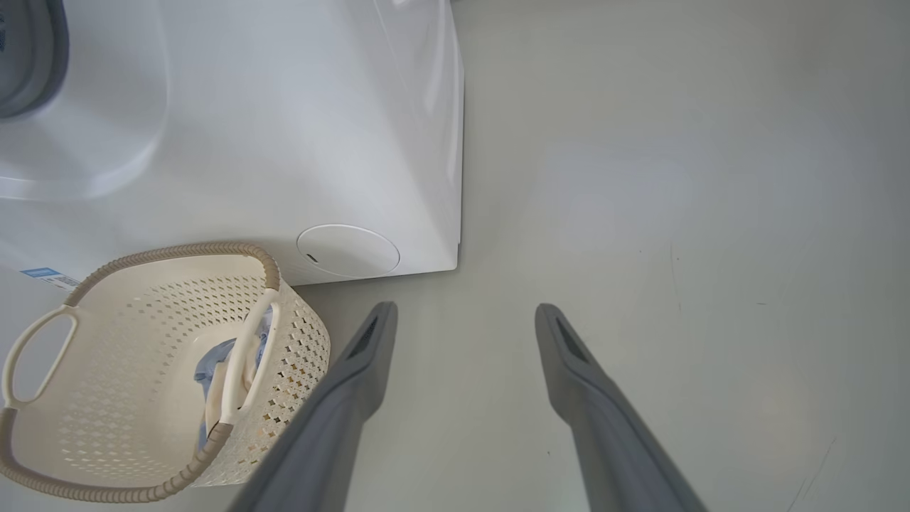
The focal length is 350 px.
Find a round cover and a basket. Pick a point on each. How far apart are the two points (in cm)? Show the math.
Round cover: at (348, 250), depth ≈ 36.2 cm
Basket: at (127, 398), depth ≈ 39.2 cm
Offset across the image ≈ 33.0 cm
Depth offset = 39.2 - 36.2 = 3.0 cm
Total distance = √(offset across the image² + depth offset²) = √(33.0² + 3.0²) = 33.1 cm
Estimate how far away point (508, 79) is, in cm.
58.4
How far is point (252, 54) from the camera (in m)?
0.187
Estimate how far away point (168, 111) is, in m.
0.218
